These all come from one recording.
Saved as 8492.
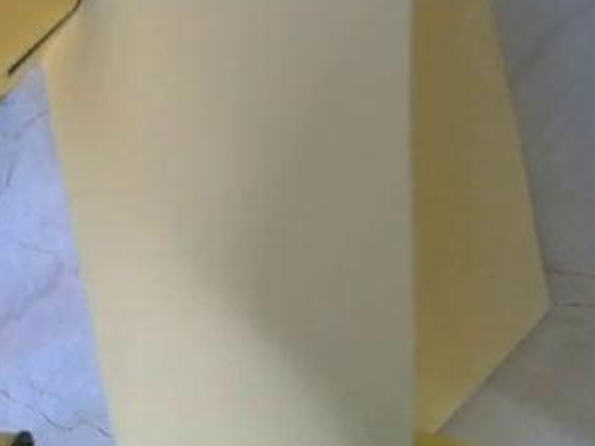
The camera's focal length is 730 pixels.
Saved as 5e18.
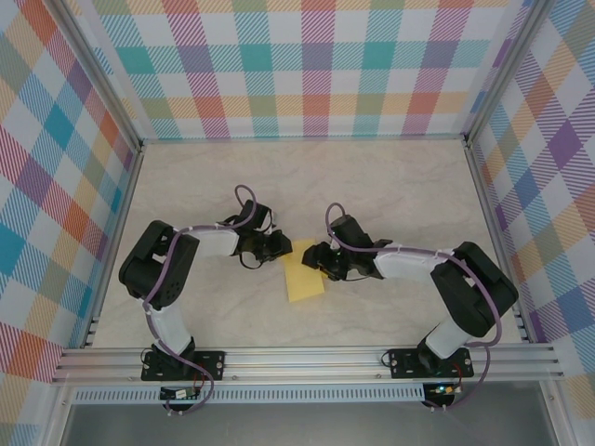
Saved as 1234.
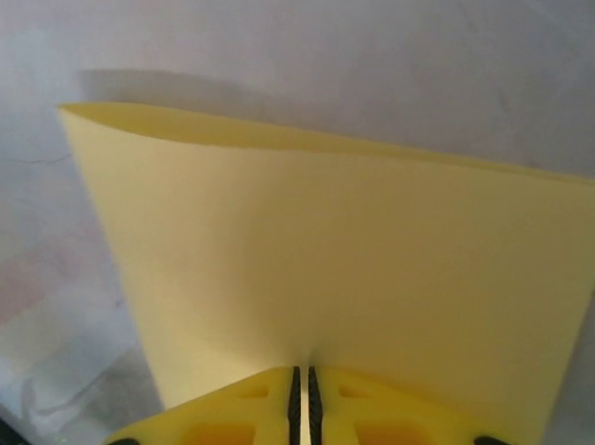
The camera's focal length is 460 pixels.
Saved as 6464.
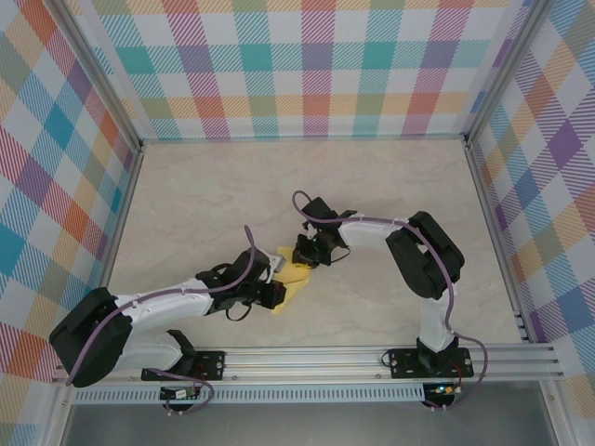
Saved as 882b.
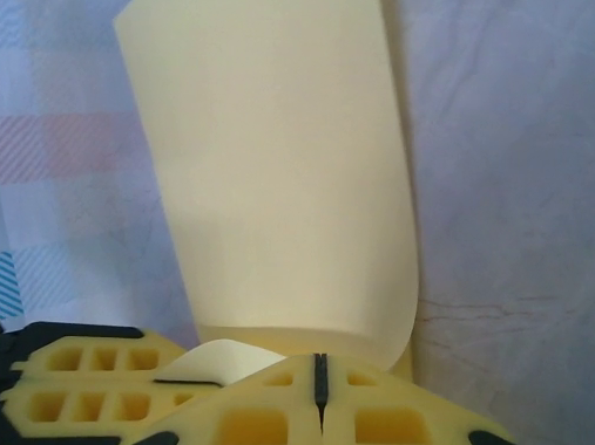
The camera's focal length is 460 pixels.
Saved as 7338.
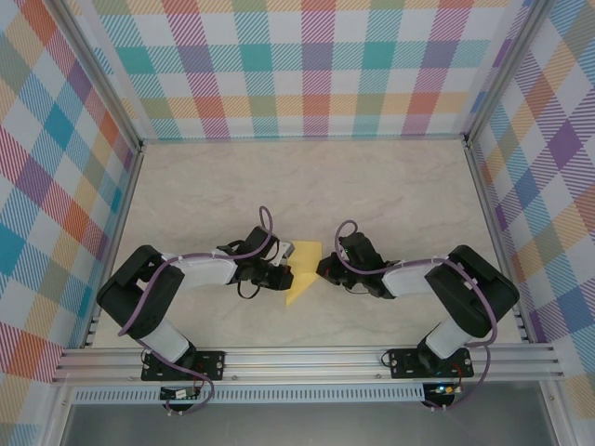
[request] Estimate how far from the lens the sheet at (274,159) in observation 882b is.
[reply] Approx. 11.4 centimeters
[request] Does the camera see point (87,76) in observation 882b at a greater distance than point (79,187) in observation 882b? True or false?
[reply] False
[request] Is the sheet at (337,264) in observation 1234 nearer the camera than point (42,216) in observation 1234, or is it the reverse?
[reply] The sheet at (337,264) in observation 1234
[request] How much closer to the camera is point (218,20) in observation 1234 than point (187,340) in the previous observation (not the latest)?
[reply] 11.5 centimeters
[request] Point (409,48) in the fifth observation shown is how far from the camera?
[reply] Approx. 7.9 centimeters
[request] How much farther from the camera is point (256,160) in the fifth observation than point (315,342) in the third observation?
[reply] 3.2 centimeters
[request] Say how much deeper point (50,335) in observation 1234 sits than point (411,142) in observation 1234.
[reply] Approx. 13.3 centimeters
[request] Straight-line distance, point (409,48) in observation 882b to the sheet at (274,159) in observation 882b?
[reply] Approx. 4.5 centimeters
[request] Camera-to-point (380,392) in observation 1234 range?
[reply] Approx. 7.6 centimeters
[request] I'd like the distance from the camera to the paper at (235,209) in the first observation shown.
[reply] Approx. 12.7 centimeters
